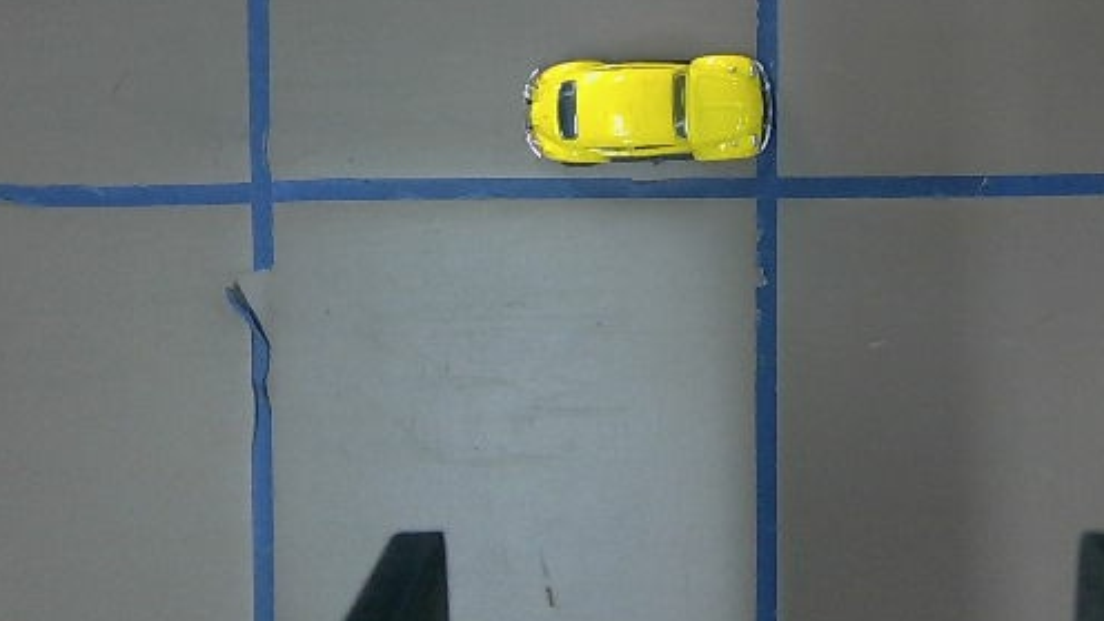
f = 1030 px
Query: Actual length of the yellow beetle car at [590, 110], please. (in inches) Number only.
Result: 4.4
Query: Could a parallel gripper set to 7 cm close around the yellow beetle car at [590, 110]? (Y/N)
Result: Y
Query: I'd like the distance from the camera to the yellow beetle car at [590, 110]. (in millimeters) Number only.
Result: 449
